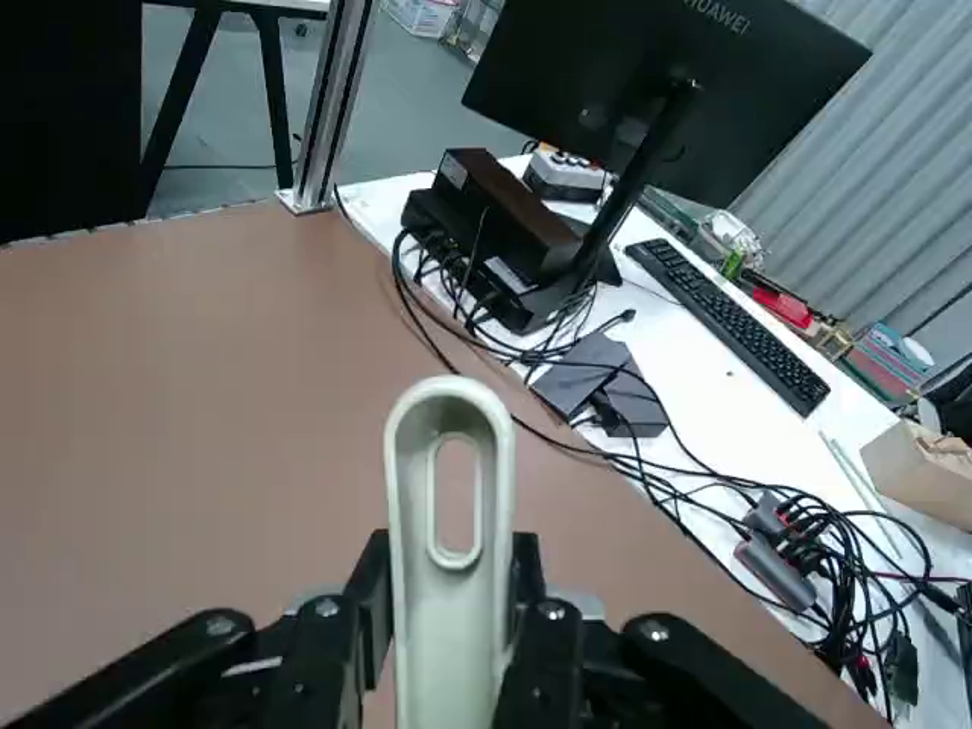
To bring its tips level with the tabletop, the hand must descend 34.6 cm.
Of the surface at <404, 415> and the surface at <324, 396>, the surface at <324, 396> is lower.
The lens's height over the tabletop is 48.4 cm.
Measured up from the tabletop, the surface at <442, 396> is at 38.7 cm.
